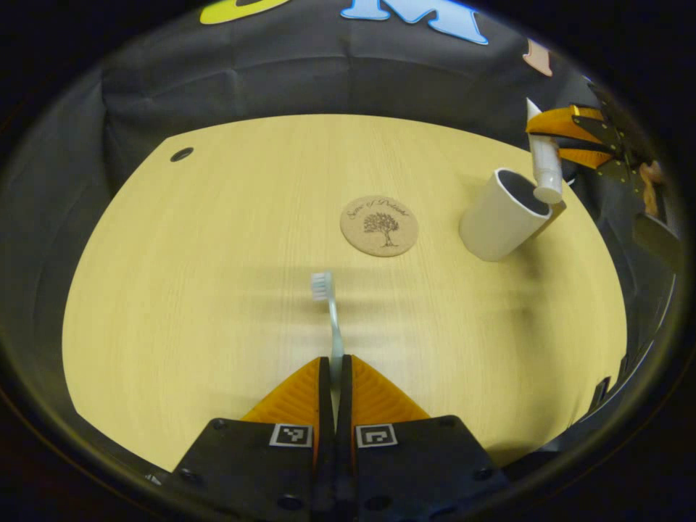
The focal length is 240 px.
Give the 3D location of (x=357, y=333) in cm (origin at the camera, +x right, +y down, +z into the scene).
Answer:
(0.9, 7.1, 19.2)

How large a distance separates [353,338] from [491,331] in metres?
0.149

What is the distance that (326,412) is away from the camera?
74mm

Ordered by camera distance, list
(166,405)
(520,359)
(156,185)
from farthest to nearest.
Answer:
1. (156,185)
2. (520,359)
3. (166,405)

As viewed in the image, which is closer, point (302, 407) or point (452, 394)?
point (302, 407)

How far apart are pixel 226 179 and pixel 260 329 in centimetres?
24.3

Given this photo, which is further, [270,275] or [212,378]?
[270,275]

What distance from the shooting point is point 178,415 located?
12.8 centimetres

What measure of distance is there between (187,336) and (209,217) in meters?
0.160

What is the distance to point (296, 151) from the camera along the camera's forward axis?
32.2 centimetres

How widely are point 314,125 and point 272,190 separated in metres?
0.219

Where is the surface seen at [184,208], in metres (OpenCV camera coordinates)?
(-0.216, -0.082, 0.246)

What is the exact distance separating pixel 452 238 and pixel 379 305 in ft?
0.438

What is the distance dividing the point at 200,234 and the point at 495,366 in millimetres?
361

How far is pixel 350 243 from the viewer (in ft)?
0.787

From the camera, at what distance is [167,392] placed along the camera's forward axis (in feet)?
0.450

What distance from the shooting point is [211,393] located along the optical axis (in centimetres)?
14.7

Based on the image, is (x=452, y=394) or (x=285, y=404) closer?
(x=285, y=404)

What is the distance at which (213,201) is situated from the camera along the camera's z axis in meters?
0.256

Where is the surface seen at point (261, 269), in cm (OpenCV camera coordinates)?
(-8.5, 0.9, 21.7)

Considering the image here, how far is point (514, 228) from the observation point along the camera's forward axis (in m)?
0.183

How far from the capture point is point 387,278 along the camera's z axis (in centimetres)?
22.4

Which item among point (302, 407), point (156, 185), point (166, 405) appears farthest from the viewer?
point (156, 185)
